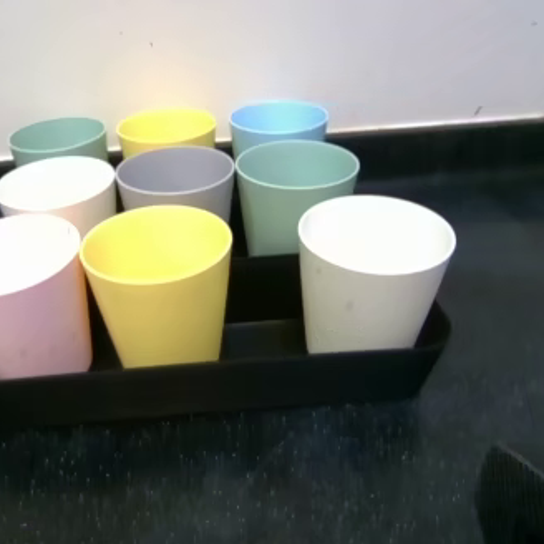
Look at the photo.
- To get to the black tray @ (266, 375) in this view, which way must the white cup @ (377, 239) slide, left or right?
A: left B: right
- A
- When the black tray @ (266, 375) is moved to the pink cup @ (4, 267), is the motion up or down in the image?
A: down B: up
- B
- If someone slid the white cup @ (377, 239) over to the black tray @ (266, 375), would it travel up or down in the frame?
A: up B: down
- B
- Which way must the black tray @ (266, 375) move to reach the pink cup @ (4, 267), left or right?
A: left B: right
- A
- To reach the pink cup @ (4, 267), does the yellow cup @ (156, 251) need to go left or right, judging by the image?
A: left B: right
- A
